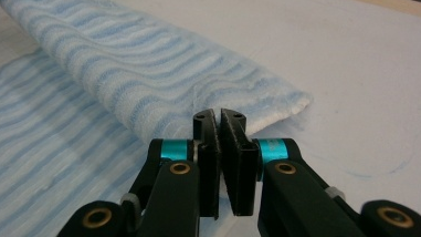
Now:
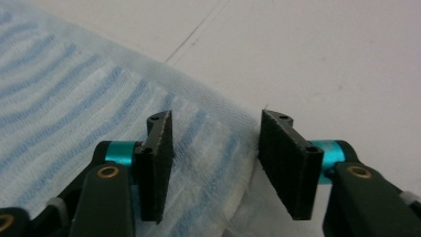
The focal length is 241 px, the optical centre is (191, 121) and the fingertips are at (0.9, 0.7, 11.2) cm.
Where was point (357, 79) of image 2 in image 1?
[349, 107]
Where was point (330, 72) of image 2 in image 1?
[330, 101]
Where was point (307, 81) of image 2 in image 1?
[313, 106]
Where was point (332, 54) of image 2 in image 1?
[332, 90]
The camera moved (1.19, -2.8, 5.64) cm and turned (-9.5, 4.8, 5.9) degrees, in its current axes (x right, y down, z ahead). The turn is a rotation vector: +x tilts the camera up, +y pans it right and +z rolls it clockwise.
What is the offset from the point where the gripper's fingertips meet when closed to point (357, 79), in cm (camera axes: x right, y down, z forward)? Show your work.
Match in image 1: (349, 107)
Lens distortion: small
With the camera's turn undone = (349, 107) rotated by (9.5, -4.8, -5.9) degrees = (321, 53)
Disparity in x = 321 - 357 = -36 px
Pixels from centre = 321 - 191 = 130 px
Depth = (focal length · move right - pixels from centre · move ahead) / disparity = (241 · 1.19 - 130 · 5.64) / (-36) = (286.79 - 733.2) / (-36) = -446.41 / (-36) = 12.4 cm
Right of the camera = (x - centre x) · depth / focal length = (357 - 191) · 12.4 / 241 = 8.5 cm
Down from the camera = (y - centre y) · depth / focal length = (79 - 121) · 12.4 / 241 = -2.2 cm
Offset = (right, down, depth) - fingertips = (8.5, -2.2, 12.4) - (0.9, 0.7, 11.2) = (7.6, -2.9, 1.2) cm
Would the fingertips close on that exact spot? no
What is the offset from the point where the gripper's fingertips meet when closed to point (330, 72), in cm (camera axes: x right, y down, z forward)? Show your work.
Match in image 1: (330, 101)
Lens distortion: small
With the camera's turn undone = (330, 101) rotated by (9.5, -4.8, -5.9) degrees = (303, 48)
Disparity in x = 303 - 330 = -27 px
Pixels from centre = 303 - 191 = 112 px
Depth = (focal length · move right - pixels from centre · move ahead) / disparity = (241 · 1.19 - 112 · 5.64) / (-27) = (286.79 - 631.68) / (-27) = -344.89 / (-27) = 12.8 cm
Right of the camera = (x - centre x) · depth / focal length = (330 - 191) · 12.8 / 241 = 7.4 cm
Down from the camera = (y - centre y) · depth / focal length = (72 - 121) · 12.8 / 241 = -2.6 cm
Offset = (right, down, depth) - fingertips = (7.4, -2.6, 12.8) - (0.9, 0.7, 11.2) = (6.5, -3.3, 1.6) cm
Would the fingertips close on that exact spot? no
